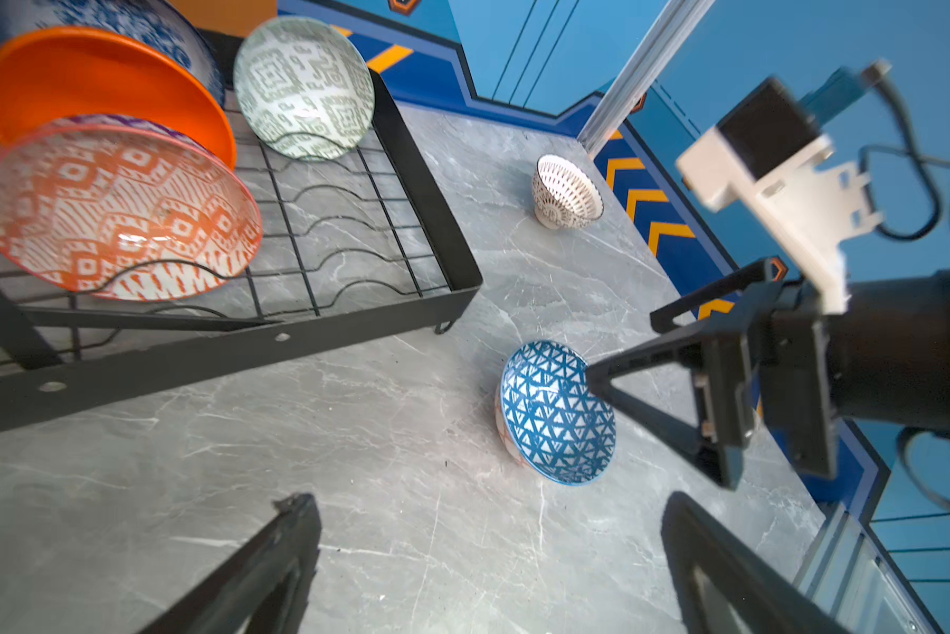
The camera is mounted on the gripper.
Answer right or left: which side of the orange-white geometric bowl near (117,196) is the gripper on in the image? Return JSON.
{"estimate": "right"}
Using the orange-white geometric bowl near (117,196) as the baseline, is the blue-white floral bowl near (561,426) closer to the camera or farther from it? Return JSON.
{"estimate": "farther"}
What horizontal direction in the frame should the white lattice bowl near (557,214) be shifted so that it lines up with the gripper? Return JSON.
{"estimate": "left"}
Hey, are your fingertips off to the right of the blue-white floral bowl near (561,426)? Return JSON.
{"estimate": false}
